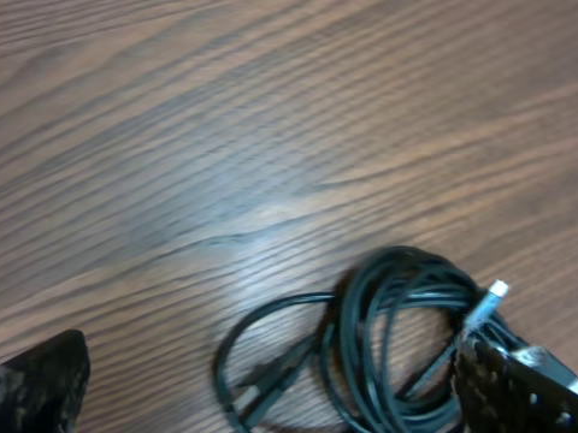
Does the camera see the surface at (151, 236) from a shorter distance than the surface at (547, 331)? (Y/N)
Y
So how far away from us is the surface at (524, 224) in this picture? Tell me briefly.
The camera is separated from the surface at (524, 224) by 24.8 cm.
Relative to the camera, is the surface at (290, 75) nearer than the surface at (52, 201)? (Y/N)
N
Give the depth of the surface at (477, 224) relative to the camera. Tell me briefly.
In camera coordinates, the surface at (477, 224) has a depth of 24.1 cm.
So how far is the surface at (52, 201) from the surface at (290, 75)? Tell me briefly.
The 3D distance between the surface at (52, 201) and the surface at (290, 75) comes to 14.6 cm.
